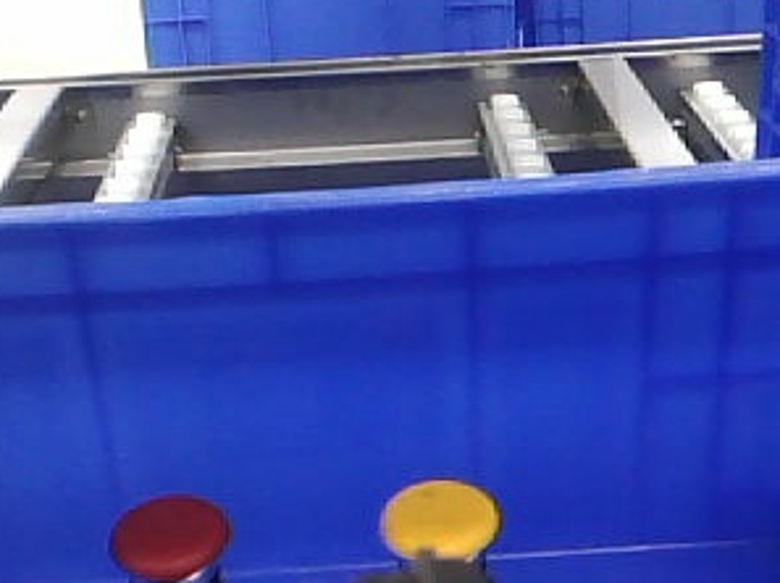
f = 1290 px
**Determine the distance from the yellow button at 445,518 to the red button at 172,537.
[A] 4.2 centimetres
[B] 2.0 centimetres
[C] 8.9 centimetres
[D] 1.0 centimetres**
C

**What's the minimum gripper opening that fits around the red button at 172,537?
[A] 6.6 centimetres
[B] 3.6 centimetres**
B

